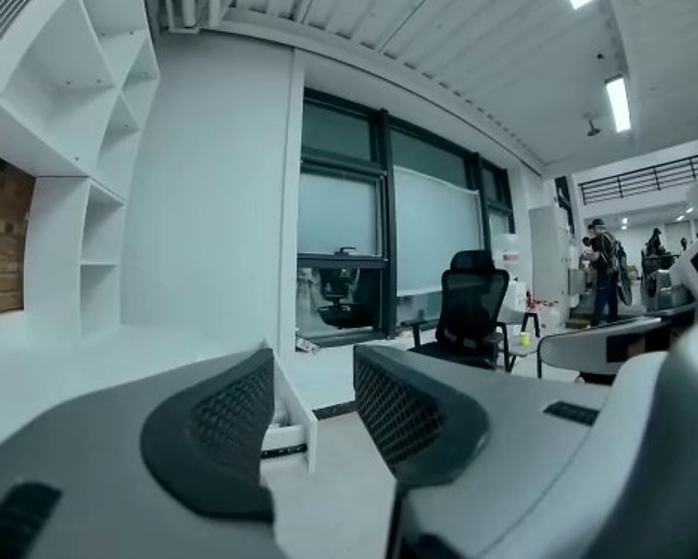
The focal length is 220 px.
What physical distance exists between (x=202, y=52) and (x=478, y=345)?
2.680m

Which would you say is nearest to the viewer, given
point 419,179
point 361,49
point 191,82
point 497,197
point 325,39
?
point 191,82

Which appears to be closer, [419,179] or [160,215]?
[160,215]

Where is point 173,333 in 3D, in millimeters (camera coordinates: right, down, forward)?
(-652, 230, 707)

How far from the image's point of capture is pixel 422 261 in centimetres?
216.3

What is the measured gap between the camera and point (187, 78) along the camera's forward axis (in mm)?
784

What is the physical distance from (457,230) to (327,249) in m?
1.617

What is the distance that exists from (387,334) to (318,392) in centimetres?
79.6

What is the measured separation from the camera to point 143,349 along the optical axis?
513 mm

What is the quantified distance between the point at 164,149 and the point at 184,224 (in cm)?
43.2

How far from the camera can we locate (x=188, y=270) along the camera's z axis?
0.946 meters

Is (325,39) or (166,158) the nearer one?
(166,158)

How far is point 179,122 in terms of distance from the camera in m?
0.819

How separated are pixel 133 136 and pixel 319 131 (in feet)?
4.742

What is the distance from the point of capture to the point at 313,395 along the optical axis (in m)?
1.322

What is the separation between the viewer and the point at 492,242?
2.783m

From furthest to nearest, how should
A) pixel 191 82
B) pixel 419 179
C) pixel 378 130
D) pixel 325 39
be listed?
pixel 419 179 → pixel 378 130 → pixel 325 39 → pixel 191 82

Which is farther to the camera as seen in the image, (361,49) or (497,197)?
(497,197)

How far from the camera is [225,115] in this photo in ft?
3.108

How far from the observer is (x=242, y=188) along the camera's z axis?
1.052m

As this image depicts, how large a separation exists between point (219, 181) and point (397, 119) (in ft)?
6.205

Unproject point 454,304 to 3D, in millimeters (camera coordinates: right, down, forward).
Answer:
(765, 195, 1631)

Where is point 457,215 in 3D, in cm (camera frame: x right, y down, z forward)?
(125.1, -69.6, 244.7)
